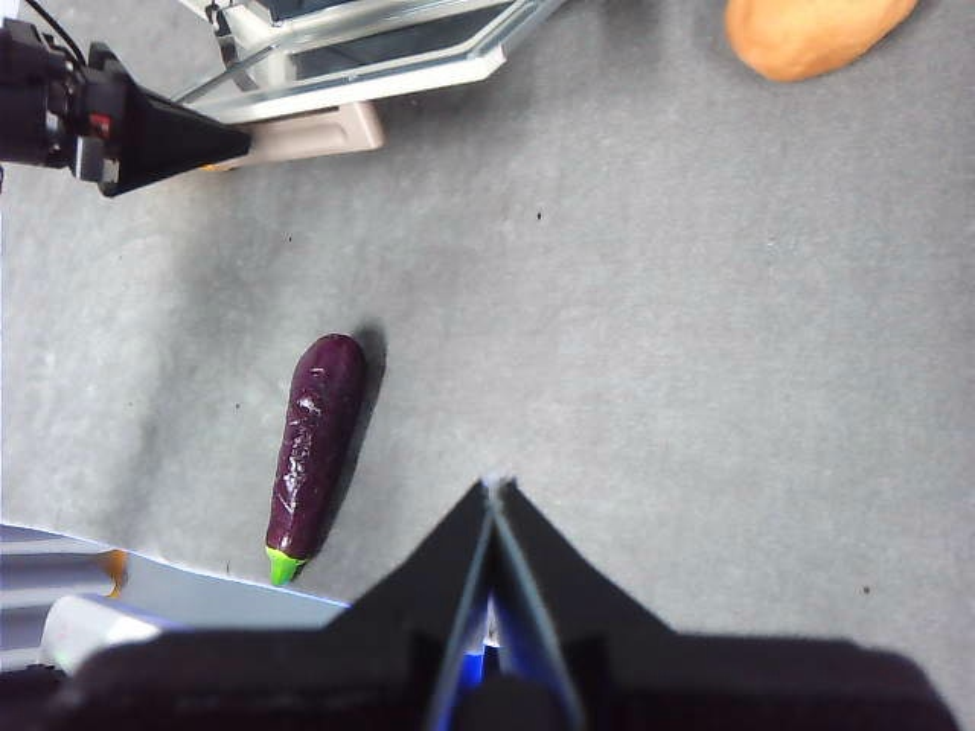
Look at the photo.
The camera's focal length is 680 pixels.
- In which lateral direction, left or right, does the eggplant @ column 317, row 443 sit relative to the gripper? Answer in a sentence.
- To grasp the eggplant @ column 317, row 443, the jaws have to slide left.
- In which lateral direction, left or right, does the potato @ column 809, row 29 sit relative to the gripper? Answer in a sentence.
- To grasp the potato @ column 809, row 29, the jaws have to slide right.
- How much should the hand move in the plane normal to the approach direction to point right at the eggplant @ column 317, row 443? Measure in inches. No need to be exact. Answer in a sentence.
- Aligning the claw with the eggplant @ column 317, row 443 in the tool frame takes 5 inches left and 5 inches down.
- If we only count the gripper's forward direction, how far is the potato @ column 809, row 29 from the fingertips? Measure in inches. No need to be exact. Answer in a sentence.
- The gripper's remaining advance to be level with the potato @ column 809, row 29 is 10 inches.
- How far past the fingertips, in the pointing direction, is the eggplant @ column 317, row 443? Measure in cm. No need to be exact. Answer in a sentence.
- Measured along the approach axis, the fingertips are short of the eggplant @ column 317, row 443 by 27 centimetres.
